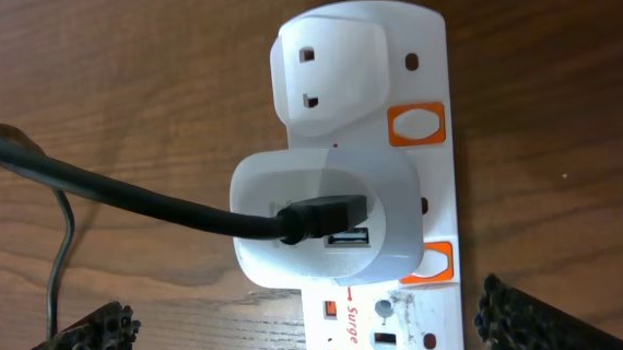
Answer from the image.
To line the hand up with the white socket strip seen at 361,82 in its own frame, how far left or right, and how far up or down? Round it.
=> 0.03 m to the right, 0.05 m up
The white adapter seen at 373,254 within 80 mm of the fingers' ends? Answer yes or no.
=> yes
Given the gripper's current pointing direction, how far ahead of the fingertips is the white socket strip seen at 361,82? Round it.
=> 0.07 m
